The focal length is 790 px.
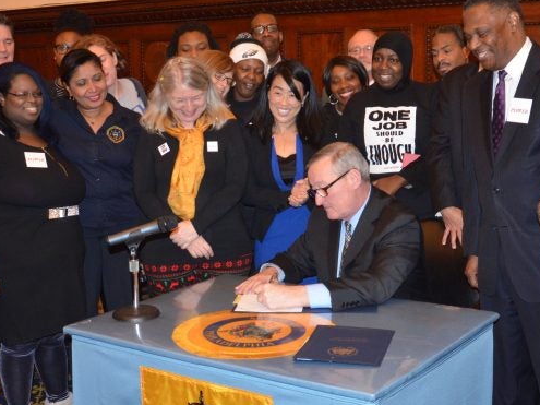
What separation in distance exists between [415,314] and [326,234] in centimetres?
56

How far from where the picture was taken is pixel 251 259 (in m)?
3.83

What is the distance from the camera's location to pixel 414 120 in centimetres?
388

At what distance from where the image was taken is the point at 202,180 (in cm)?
376

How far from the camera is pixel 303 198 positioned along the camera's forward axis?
375 centimetres

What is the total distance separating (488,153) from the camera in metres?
3.02

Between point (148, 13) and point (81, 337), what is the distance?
218 inches

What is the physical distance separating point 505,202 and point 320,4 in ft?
13.5

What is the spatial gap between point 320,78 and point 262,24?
1331 mm

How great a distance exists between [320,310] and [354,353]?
0.45m

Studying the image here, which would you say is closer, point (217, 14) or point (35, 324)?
point (35, 324)

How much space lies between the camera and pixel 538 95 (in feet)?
9.44

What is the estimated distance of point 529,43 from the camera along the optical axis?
9.77 ft

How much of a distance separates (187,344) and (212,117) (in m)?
1.58

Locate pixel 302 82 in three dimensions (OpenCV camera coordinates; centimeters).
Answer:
(17, -61, 399)

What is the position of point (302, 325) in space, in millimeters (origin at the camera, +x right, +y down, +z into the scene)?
(107, 400, 2580)

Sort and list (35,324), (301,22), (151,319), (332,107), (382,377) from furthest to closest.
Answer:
(301,22) → (332,107) → (35,324) → (151,319) → (382,377)

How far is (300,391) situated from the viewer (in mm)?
2170

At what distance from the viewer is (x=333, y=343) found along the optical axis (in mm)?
2366

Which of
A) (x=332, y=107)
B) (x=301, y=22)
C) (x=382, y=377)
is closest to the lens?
(x=382, y=377)

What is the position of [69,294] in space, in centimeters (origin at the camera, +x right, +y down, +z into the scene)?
(-92, 42, 371)

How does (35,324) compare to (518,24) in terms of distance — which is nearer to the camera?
(518,24)

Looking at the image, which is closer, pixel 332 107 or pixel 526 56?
pixel 526 56
